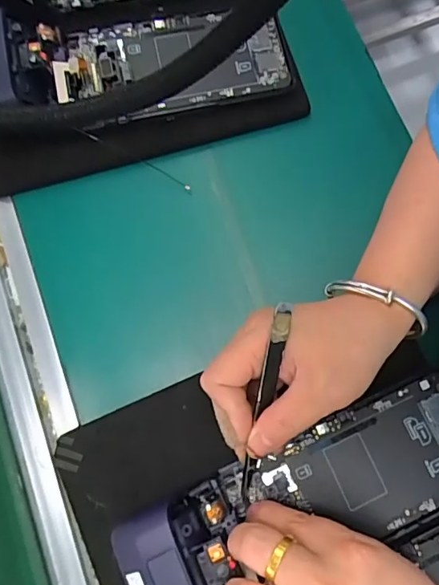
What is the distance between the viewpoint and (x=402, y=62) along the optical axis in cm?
123.4

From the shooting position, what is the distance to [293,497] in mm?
291

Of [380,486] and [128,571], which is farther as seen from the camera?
[380,486]

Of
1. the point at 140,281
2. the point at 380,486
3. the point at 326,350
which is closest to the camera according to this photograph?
the point at 326,350

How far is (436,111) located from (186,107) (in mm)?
177

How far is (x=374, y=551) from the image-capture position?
0.716ft

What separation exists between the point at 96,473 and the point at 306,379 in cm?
15.7

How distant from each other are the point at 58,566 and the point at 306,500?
6.56 inches

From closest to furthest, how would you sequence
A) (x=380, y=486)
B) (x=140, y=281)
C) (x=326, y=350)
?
(x=326, y=350), (x=380, y=486), (x=140, y=281)

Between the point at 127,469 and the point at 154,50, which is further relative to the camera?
the point at 154,50

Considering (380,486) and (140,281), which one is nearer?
(380,486)

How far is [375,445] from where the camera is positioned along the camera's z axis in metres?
0.30

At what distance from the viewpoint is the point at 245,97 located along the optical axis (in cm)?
36.5

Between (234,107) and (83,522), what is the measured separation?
30.5 centimetres

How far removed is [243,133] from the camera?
14.80 inches

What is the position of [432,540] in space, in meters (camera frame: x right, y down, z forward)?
(0.131, 0.151, 0.281)

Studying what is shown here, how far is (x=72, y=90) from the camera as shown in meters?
0.37

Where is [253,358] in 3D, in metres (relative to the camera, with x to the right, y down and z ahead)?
(0.019, 0.036, 0.259)

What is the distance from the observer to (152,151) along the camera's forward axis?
374 millimetres

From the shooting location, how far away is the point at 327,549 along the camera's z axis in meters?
0.23

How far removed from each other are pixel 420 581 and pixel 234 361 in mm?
138

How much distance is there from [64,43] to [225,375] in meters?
0.28

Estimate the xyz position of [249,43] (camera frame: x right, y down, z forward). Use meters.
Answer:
(0.024, -0.187, 0.370)
